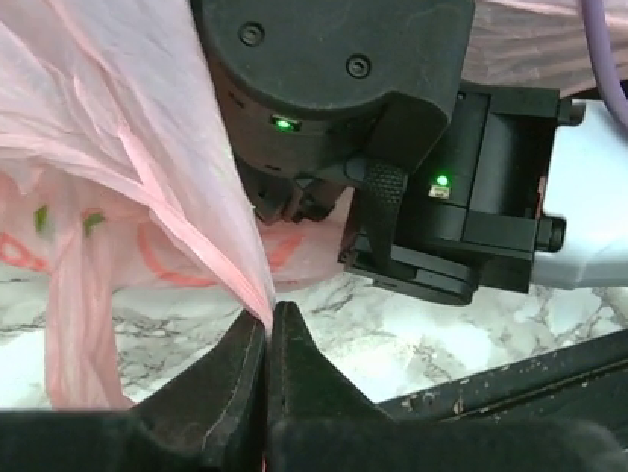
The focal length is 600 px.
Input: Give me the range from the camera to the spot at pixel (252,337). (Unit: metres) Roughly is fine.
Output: 0.11 m.
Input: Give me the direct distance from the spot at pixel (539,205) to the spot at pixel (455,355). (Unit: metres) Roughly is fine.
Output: 0.22 m.
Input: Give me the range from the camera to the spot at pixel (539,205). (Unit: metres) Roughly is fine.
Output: 0.21 m.
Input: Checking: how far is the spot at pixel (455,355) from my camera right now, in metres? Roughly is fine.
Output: 0.41 m.
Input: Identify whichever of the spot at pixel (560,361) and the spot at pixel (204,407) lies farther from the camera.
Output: The spot at pixel (560,361).
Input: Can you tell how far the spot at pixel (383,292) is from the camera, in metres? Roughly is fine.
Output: 0.39 m.
